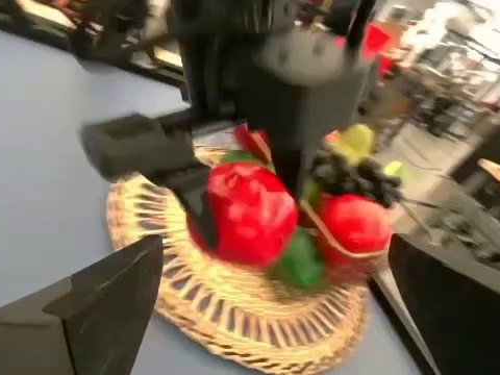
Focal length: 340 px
**Teleop here, how wide is the red fruit at <254, 206> so I can set the jaws?**
5.7 centimeters

